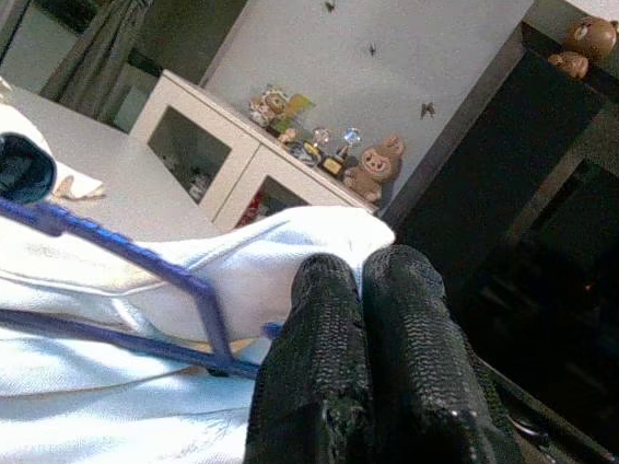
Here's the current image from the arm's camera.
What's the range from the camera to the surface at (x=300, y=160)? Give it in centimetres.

120.9 cm.

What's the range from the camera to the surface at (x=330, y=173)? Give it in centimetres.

143.7 cm.

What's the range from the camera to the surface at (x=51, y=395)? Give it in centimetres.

11.6 cm.

